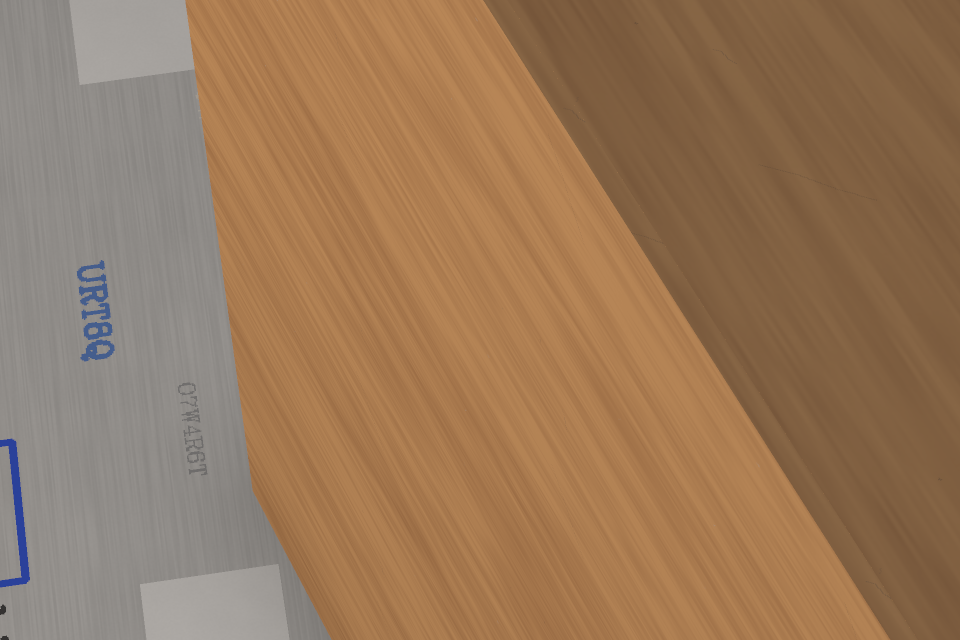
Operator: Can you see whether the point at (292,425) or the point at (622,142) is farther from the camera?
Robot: The point at (292,425).
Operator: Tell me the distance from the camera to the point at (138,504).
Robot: 1.112 m.
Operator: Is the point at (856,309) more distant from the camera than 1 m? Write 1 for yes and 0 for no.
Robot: 0
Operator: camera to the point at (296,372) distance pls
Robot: 0.973 m.
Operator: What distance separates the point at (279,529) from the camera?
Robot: 1.095 m.
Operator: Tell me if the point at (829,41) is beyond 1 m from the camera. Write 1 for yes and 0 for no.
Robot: 0
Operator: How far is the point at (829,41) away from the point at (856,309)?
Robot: 0.060 m.
